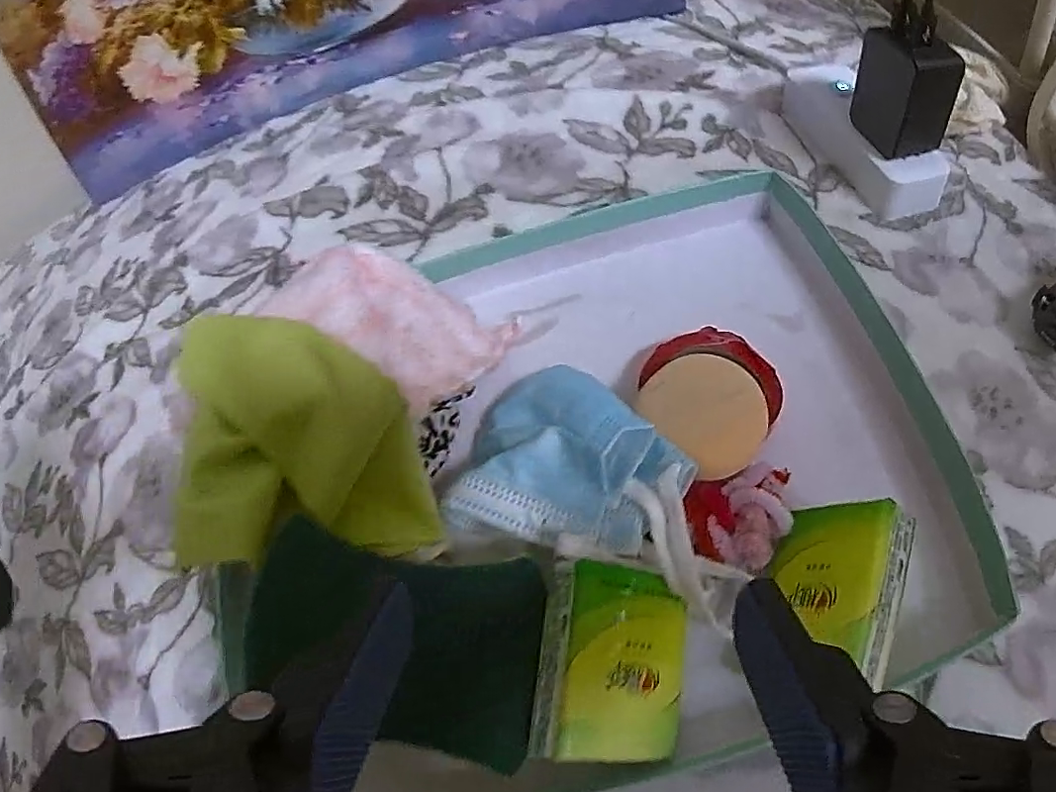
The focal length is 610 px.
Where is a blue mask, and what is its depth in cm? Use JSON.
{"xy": [557, 447], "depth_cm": 20.9}
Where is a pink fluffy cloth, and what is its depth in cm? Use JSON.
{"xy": [755, 497], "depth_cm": 20.2}
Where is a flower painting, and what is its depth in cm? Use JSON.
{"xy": [206, 1], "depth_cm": 33.3}
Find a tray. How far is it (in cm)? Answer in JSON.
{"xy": [733, 251], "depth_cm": 28.4}
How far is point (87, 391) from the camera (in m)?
0.328
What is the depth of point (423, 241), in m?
0.323
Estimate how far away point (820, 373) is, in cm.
24.6
